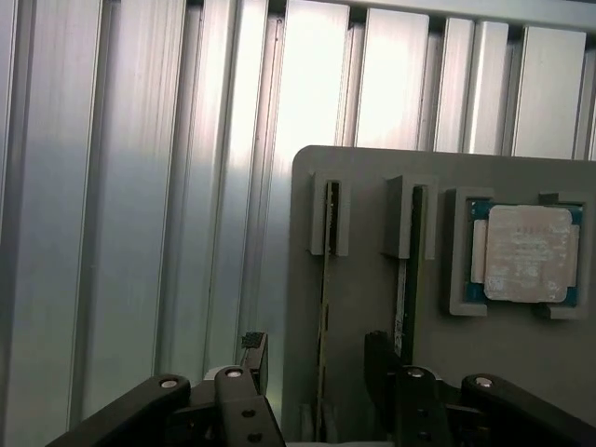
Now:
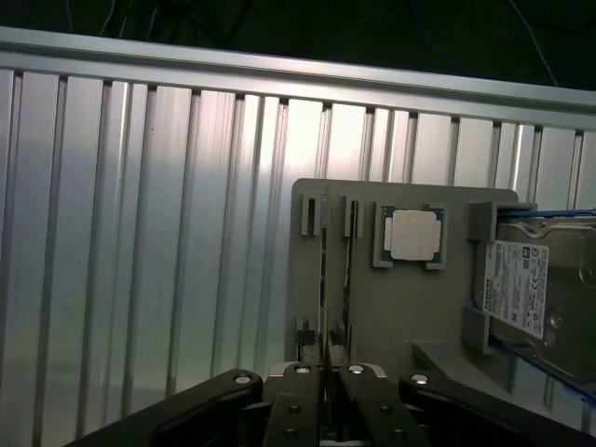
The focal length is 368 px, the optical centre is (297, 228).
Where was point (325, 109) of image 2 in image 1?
[352, 25]
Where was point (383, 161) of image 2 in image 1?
[460, 117]
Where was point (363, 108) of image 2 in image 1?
[424, 18]
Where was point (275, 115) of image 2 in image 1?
[261, 32]
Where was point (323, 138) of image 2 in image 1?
[350, 76]
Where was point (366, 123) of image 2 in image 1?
[429, 49]
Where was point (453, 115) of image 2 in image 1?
[589, 32]
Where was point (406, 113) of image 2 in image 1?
[504, 27]
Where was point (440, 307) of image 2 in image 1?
[572, 388]
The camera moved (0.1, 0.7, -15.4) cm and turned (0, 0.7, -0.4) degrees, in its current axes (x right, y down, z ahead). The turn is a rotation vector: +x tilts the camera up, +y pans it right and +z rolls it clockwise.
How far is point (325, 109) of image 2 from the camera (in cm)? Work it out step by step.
Same point in image 1: (352, 25)
Lens distortion: small
Corrected for the turn = (352, 25) rotated by (0, -0.7, 0.4) degrees = (349, 26)
Disparity in y = 26 - 109 = -83 px
Pixels from centre = 26 - 228 = -202 px
Depth = (focal length × move down - pixels from centre × move ahead) / disparity = (368 × 0.7 - (-202) × (-15.4)) / (-83) = (257.6 - 3110.8) / (-83) = -2853.2 / (-83) = 34.4 cm
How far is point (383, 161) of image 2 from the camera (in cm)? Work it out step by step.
Same point in image 1: (460, 117)
Lens distortion: small
Corrected for the turn = (460, 117) rotated by (0, -0.7, 0.4) degrees = (455, 119)
Disparity in x = 455 - 383 = 72 px
Pixels from centre = 455 - 297 = 158 px
Depth = (focal length × move right - pixels from centre × move ahead) / disparity = (368 × 0.1 - 158 × (-15.4)) / 72 = (36.8 - (-2433.2)) / 72 = 2470 / 72 = 34.3 cm
